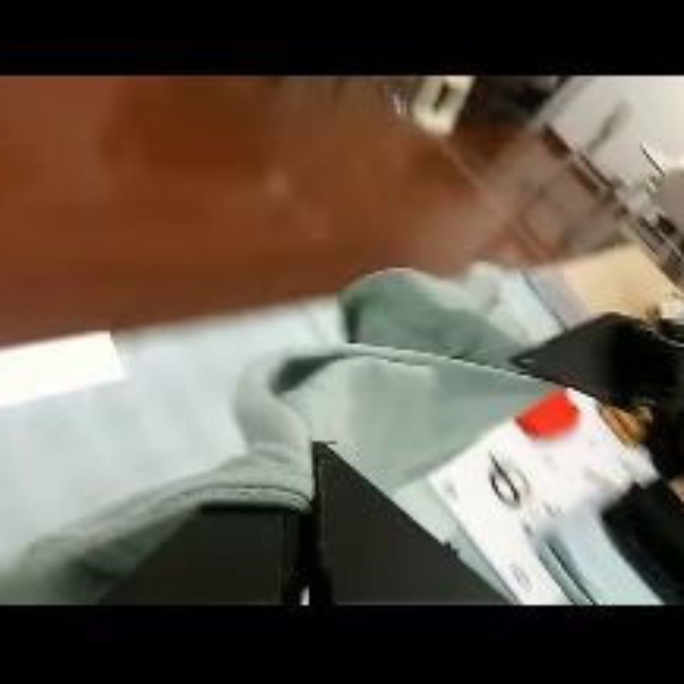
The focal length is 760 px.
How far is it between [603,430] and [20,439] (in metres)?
1.16

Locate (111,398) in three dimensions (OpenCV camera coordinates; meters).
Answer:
(-0.246, 0.061, 0.801)

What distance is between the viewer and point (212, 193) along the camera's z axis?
170.9 centimetres

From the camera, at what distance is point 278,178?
1980mm

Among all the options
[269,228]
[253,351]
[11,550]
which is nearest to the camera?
[11,550]

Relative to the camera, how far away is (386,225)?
219.6cm

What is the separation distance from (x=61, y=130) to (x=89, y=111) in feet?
0.46

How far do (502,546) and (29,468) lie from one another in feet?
2.10

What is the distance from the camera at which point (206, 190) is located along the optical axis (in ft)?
5.57

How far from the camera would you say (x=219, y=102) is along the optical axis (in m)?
2.05

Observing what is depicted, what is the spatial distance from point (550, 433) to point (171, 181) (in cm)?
93.8

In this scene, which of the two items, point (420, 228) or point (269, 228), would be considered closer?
point (269, 228)

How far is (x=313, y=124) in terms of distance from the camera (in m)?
2.38

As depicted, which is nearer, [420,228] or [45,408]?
[45,408]

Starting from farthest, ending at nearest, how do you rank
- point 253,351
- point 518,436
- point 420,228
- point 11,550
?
point 420,228 → point 518,436 → point 253,351 → point 11,550

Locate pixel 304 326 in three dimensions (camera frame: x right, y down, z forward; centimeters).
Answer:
(-5.6, -2.4, 113.0)

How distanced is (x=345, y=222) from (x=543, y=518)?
110.7 cm

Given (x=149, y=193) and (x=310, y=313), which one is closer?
(x=310, y=313)

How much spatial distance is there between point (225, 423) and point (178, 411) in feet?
0.20

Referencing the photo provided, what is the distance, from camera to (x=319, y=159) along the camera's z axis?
222.5 cm

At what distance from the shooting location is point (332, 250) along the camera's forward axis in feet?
6.17

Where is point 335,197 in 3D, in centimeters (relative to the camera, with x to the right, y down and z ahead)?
(-1.8, -40.4, 211.6)

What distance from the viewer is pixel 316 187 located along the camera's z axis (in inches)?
82.04
